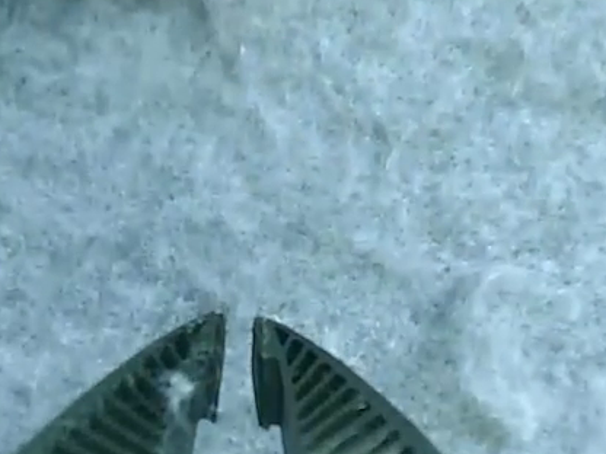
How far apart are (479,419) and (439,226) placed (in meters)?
0.04

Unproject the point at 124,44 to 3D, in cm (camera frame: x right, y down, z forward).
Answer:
(-3.8, -3.9, 13.8)

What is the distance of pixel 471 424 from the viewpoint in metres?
0.14

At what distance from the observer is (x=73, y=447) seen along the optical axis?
3.47 inches

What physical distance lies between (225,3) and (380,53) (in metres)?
0.04

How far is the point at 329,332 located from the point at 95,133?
2.51 inches

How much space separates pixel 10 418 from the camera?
0.13 meters

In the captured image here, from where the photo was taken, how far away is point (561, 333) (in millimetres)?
142

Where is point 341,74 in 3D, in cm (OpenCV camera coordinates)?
(0.8, -3.3, 14.3)

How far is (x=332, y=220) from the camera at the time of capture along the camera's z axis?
0.455 feet

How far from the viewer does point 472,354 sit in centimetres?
13.9

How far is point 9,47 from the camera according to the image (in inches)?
5.31

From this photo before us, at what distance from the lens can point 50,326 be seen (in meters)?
0.13

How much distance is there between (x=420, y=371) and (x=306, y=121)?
5.8 cm

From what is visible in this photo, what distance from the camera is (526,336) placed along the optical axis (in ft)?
0.46

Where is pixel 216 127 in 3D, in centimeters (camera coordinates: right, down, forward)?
(-1.8, -2.1, 13.8)

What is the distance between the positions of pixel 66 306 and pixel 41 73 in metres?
0.05

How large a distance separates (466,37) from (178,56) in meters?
0.06
